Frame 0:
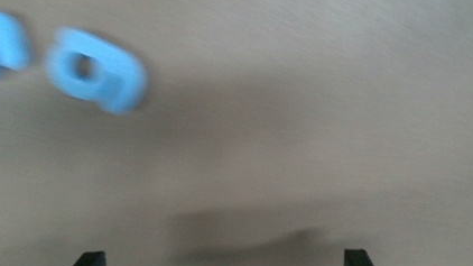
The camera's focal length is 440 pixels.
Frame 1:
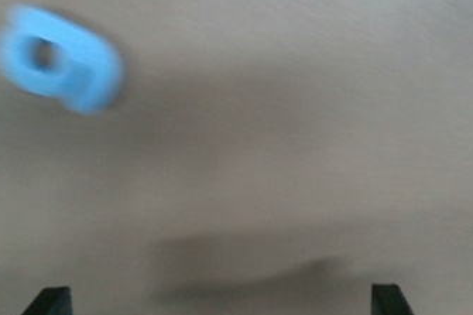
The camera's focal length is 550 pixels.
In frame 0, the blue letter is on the left.
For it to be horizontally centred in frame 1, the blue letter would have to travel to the right.
